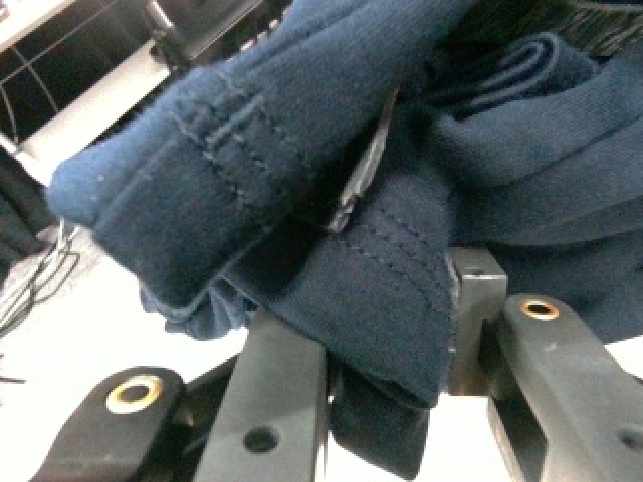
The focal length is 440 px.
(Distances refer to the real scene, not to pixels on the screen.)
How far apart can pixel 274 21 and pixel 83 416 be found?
215.9cm

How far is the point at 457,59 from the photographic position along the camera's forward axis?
90 mm

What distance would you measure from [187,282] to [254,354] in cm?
1.5

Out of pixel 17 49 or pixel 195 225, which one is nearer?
pixel 195 225

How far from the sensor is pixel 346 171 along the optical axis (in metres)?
0.074

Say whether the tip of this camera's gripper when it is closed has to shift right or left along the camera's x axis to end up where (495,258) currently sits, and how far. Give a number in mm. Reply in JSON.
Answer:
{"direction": "right", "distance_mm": 20}

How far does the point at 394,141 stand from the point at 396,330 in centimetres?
3.4

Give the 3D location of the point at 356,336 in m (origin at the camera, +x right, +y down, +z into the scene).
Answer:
(0.006, 0.016, 0.071)

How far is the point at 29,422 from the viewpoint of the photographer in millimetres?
1305

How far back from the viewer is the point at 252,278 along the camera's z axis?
0.234ft

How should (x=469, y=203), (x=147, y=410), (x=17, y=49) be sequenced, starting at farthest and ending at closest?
(x=17, y=49) > (x=469, y=203) > (x=147, y=410)

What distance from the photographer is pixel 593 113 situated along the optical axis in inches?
3.11

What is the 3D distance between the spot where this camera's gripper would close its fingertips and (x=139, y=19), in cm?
214.4

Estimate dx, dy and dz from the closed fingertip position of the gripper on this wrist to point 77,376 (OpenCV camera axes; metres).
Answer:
(-0.742, 0.397, 1.235)

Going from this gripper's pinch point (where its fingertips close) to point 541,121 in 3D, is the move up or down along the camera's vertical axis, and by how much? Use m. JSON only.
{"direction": "up", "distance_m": 0.030}

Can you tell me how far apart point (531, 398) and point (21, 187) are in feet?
7.192

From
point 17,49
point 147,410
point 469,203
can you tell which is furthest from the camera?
point 17,49

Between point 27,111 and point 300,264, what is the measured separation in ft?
6.927

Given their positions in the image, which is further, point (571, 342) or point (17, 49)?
point (17, 49)

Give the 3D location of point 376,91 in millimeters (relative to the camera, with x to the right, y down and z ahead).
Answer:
(9, -24, 69)

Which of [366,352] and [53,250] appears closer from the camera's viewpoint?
[366,352]

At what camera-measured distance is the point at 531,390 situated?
0.205 feet

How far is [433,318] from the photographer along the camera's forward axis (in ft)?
0.247

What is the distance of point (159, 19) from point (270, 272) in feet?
6.394

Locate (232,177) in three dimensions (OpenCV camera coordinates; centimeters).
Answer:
(-1.3, -0.9, 6.4)

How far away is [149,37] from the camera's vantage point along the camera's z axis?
192.8 cm

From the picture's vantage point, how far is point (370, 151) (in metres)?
0.073
